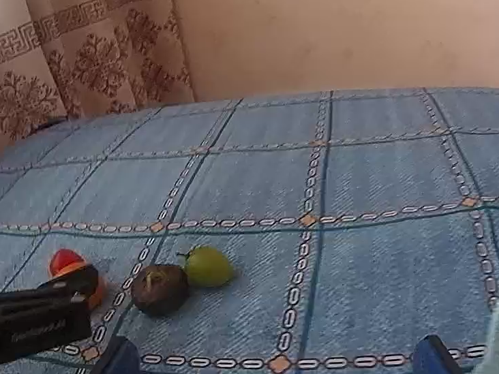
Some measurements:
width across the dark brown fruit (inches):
1.6
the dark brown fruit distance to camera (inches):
10.2
